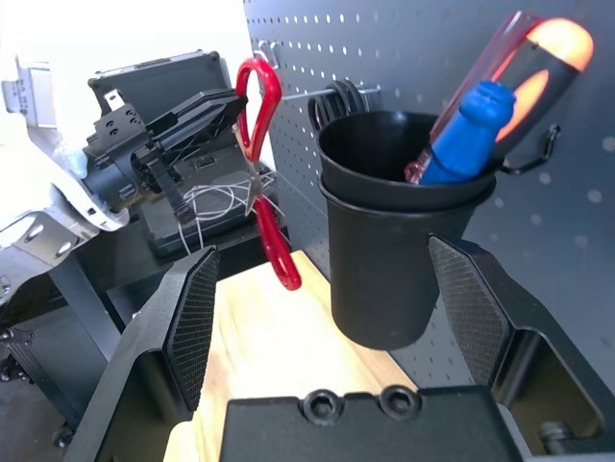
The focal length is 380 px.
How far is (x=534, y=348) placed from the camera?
0.261 ft

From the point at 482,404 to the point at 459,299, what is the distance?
0.050m

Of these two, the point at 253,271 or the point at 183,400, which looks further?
the point at 253,271

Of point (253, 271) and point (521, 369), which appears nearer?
point (521, 369)

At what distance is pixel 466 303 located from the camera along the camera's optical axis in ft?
0.339

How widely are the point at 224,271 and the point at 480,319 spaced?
2.993 feet

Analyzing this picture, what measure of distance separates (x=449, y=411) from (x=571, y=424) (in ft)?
0.094

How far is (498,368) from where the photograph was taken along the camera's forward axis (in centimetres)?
8.6

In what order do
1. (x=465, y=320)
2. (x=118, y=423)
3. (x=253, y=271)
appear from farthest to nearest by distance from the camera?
(x=253, y=271) > (x=465, y=320) > (x=118, y=423)

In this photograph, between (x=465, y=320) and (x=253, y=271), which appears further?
(x=253, y=271)

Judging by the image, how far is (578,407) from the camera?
0.067 meters

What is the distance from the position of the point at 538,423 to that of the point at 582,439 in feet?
0.042

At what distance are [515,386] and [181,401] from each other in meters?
0.079

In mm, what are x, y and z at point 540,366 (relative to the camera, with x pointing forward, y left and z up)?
(78, -50, -28)

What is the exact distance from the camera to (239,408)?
63 millimetres

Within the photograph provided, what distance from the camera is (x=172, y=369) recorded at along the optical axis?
0.278ft

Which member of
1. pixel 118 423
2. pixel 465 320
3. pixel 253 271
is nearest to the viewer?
pixel 118 423

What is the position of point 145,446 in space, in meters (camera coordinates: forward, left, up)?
(0.079, 0.033, -0.046)

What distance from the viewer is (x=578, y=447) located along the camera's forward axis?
0.211ft

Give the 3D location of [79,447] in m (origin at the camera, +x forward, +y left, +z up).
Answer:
(0.064, 0.039, -0.037)

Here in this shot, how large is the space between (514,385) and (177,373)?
0.253ft

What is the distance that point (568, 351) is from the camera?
74mm

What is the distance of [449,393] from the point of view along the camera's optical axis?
0.063 m
